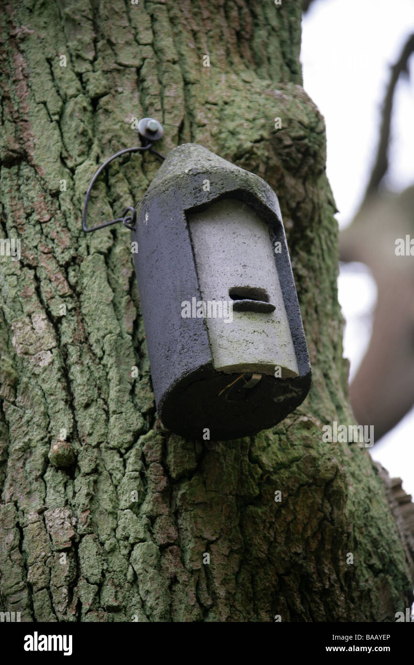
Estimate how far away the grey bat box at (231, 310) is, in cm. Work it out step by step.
Edges: (191, 143), (235, 439)
Physical span ≈ 29.6 cm
Apparent span = sqrt((235 - 191)^2 + (439 - 143)^2) = 299 px
Focal length ≈ 3000 px
Distance from the camera = focal length * physical span / apparent span = 3000 * 29.6 / 299 = 297.0 cm
